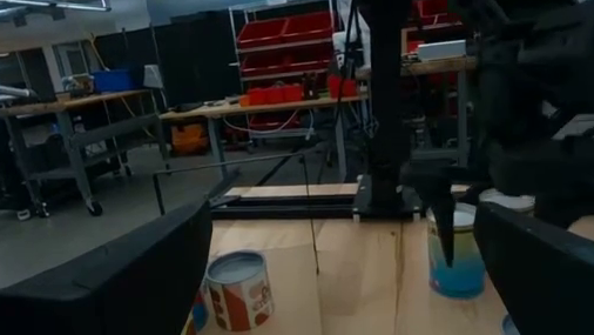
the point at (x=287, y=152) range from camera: 364 cm
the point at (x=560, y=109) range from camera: 28 cm
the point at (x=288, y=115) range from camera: 353 cm
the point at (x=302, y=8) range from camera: 369 cm
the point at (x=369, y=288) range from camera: 51 cm
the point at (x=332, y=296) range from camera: 50 cm
